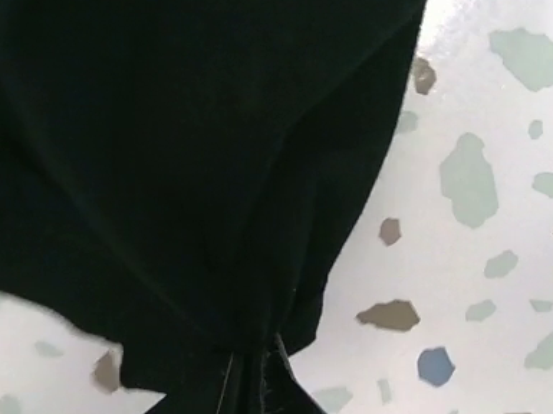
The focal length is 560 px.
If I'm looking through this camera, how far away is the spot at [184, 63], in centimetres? 14.7cm
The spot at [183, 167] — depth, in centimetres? 15.3cm
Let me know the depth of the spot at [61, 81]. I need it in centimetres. 14.4cm
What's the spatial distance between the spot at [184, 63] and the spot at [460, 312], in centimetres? 11.0cm
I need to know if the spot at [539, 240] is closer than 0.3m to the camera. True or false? true
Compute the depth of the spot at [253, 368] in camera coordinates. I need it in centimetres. 10.8cm
